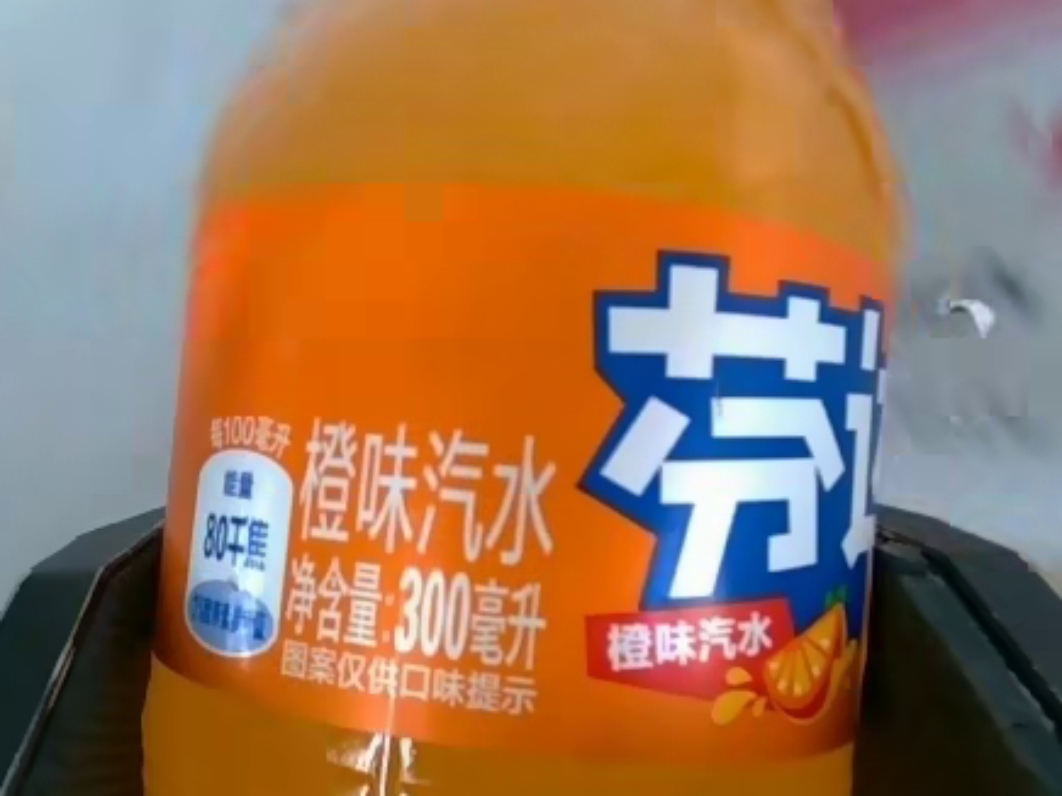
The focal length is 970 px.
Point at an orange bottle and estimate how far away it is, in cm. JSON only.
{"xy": [505, 704], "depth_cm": 6.2}
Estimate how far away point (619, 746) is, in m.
0.06
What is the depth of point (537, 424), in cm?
6.2
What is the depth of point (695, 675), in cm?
6.3
